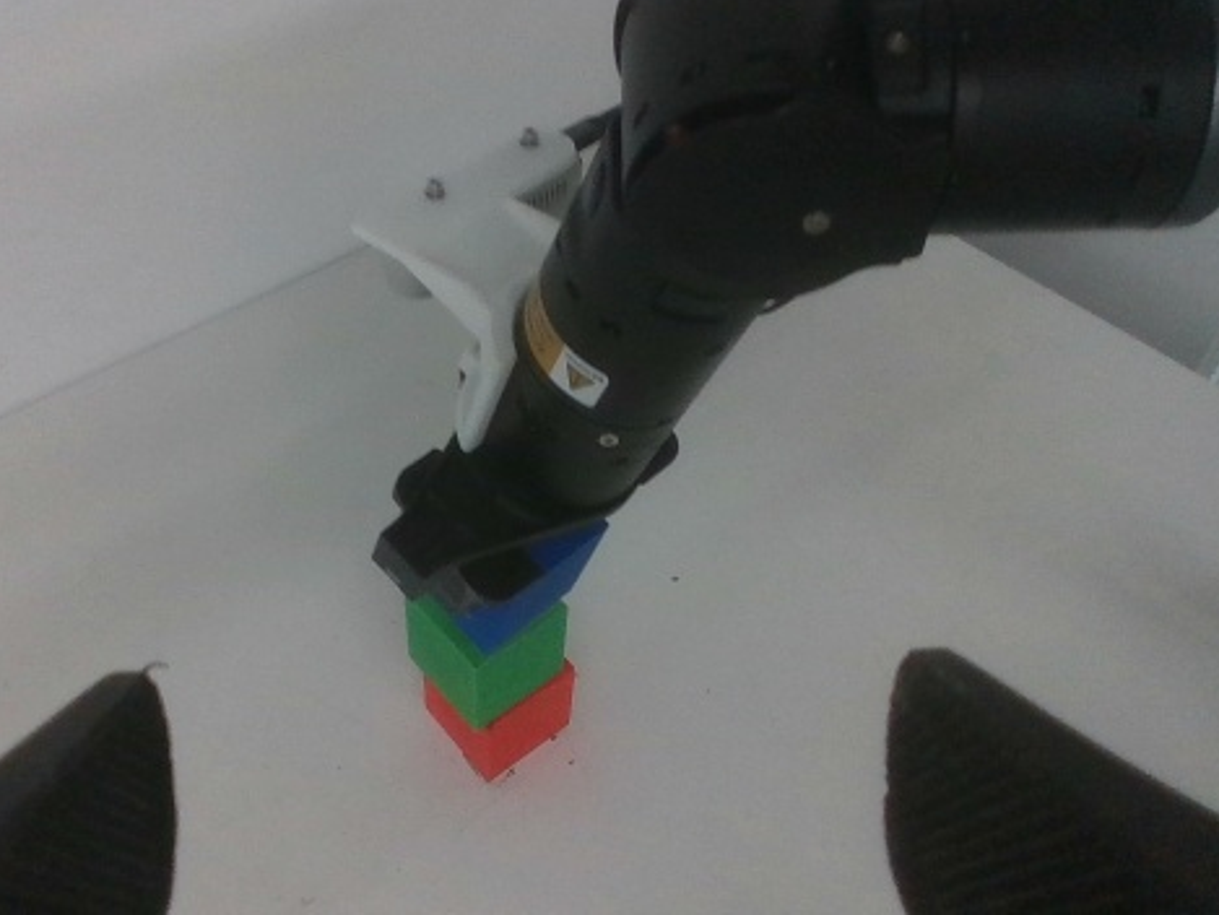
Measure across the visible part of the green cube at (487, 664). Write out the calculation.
True size ≈ 6.5 cm
Edge pixels: (415, 662), (560, 668)
Size in the image = √((560 - 415)² + (668 - 662)²) = 145 px
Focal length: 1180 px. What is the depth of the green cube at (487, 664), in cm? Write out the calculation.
Depth = focal length · true size / size in the image = 1180 · 6.5 / 145 = 52.9 cm
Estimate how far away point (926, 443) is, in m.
0.702
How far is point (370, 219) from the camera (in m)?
0.357
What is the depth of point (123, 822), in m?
0.105
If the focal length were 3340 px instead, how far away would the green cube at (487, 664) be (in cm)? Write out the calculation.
Depth = focal length · true size / size in the image = 3340 · 6.5 / 145 = 149.7 cm
